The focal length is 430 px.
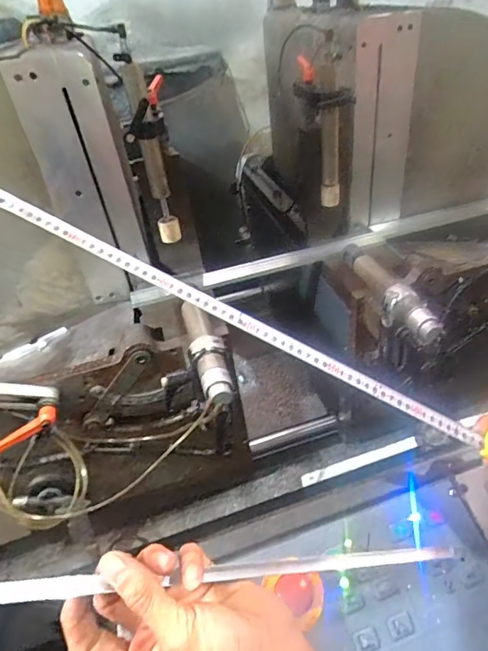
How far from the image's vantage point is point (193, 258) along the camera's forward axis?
2.818ft

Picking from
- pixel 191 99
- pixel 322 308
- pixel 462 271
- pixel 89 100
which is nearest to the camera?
pixel 89 100

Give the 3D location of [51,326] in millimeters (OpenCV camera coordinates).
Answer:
(-381, 1, 876)

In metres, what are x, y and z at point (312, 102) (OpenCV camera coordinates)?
(0.120, -0.385, 0.721)

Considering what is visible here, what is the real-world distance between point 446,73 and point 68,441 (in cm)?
98.6

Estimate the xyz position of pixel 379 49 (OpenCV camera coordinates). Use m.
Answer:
(0.236, -0.479, 0.714)

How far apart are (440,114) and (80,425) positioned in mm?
974

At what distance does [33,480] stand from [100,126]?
23.96 inches

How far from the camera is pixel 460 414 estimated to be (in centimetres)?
108.4

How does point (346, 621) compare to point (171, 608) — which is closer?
point (171, 608)

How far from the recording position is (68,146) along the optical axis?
0.692 meters

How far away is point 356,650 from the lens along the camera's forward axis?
0.412 metres

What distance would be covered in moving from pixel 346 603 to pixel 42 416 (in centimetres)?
46.5

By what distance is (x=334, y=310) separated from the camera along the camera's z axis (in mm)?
909

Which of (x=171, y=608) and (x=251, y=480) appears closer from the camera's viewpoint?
(x=171, y=608)

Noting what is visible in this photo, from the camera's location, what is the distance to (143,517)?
957mm

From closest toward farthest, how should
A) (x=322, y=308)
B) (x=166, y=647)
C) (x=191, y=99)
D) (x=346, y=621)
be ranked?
(x=166, y=647)
(x=346, y=621)
(x=322, y=308)
(x=191, y=99)

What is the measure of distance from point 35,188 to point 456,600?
81.0 cm

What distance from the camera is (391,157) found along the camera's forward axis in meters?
0.978

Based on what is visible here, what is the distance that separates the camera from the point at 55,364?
2.580 feet

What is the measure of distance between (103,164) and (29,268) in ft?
0.799

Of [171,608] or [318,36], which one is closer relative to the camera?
[171,608]

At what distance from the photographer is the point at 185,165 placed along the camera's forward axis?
5.556ft
